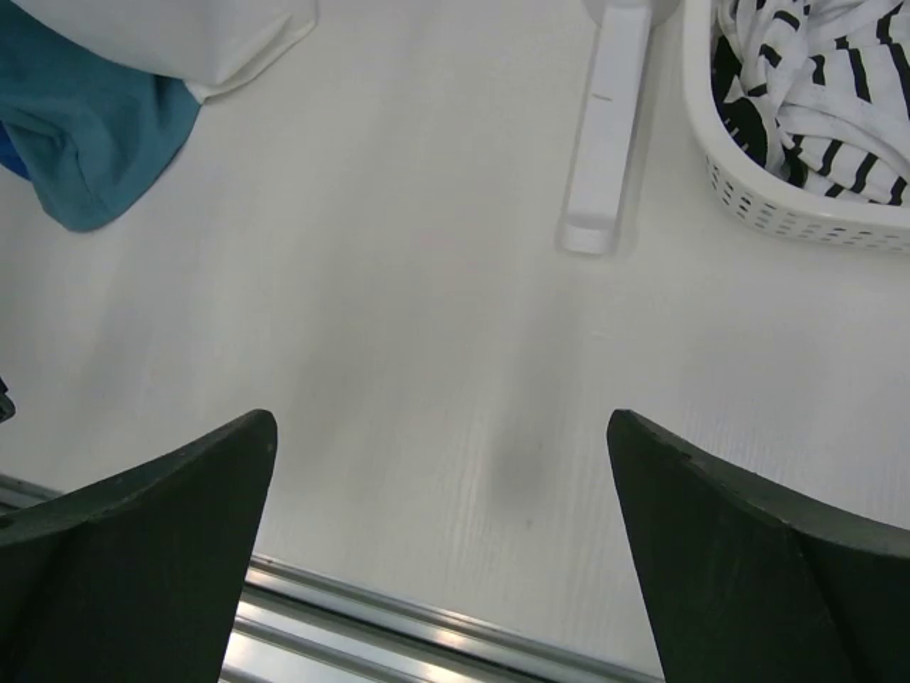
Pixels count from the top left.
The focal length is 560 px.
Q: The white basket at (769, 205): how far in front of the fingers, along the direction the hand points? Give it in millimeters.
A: about 125 mm
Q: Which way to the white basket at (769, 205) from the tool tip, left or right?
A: right
